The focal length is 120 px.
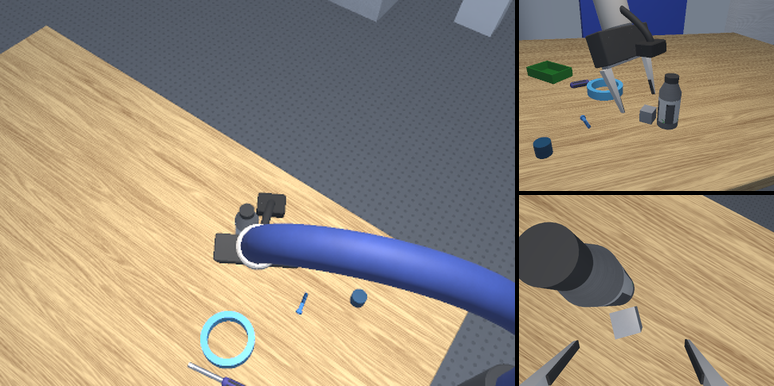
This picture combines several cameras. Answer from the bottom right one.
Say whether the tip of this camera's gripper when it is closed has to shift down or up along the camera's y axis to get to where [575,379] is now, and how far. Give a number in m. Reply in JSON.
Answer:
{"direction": "down", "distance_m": 0.066}

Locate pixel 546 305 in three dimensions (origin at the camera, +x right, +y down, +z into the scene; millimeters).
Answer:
(-144, 21, 169)

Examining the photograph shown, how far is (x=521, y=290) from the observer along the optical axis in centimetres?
17.2

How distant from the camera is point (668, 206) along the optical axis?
182 mm

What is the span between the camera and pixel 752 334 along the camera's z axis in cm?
15.7

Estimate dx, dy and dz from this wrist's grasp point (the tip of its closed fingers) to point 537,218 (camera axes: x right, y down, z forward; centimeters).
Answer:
(-15.8, -16.7, 6.7)

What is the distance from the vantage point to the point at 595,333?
0.532 feet

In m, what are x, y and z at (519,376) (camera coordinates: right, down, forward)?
(-0.172, 0.117, 0.158)

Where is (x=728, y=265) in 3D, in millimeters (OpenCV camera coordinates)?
(118, -37, 169)

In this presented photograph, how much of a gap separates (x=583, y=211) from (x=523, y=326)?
193mm

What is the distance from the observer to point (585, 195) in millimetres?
188

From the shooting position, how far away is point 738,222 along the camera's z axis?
0.176 metres

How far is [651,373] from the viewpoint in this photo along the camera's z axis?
0.507ft

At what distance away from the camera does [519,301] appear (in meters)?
0.170

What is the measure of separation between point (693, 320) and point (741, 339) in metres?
0.067

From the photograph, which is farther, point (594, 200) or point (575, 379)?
point (594, 200)

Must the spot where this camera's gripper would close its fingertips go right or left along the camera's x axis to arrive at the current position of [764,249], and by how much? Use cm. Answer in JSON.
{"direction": "right", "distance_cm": 18.7}

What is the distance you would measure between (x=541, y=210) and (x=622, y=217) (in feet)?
0.432

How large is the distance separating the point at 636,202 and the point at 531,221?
16.8 cm

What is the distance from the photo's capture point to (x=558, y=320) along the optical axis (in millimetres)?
166

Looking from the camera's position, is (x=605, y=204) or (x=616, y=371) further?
(x=605, y=204)

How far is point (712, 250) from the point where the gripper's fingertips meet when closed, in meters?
0.167

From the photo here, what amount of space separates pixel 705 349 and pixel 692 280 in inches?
3.75

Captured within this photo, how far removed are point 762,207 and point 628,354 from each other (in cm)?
176.6
